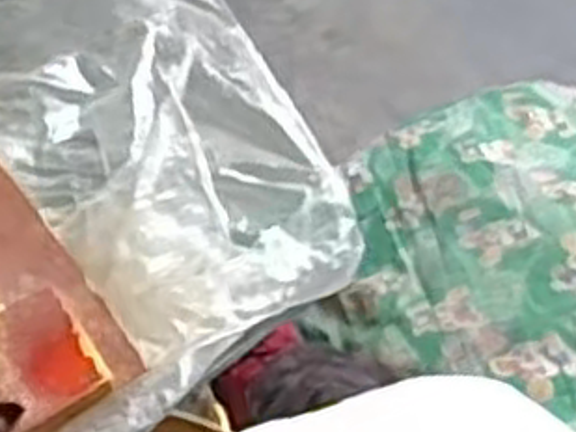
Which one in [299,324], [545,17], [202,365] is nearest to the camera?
[202,365]

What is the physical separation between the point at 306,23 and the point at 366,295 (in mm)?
404

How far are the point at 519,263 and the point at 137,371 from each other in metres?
0.49

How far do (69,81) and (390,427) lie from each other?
0.27 metres

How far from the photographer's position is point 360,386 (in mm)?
900

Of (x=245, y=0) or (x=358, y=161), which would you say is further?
(x=245, y=0)

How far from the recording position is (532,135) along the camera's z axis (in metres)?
1.17

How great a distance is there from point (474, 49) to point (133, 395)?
0.81 meters

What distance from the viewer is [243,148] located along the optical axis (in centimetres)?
67.0

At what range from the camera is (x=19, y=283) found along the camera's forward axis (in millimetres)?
640

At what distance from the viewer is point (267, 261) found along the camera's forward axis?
2.074 ft

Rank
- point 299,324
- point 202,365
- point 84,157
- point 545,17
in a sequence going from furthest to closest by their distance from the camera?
1. point 545,17
2. point 299,324
3. point 84,157
4. point 202,365

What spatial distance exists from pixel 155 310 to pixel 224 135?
106mm

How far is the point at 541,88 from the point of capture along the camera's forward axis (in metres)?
1.23

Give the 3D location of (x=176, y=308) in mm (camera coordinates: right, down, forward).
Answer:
(-54, 45, 624)

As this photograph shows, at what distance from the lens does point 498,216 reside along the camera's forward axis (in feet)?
3.51

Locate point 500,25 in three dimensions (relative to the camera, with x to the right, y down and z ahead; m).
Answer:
(0.221, -0.198, 1.332)

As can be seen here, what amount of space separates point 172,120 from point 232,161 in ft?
0.15

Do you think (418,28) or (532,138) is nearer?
(532,138)

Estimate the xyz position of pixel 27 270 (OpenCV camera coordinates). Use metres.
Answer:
(-0.131, 0.028, 0.646)

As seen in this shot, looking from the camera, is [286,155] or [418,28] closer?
[286,155]

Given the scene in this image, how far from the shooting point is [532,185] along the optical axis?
1.09 metres

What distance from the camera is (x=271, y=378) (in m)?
0.98
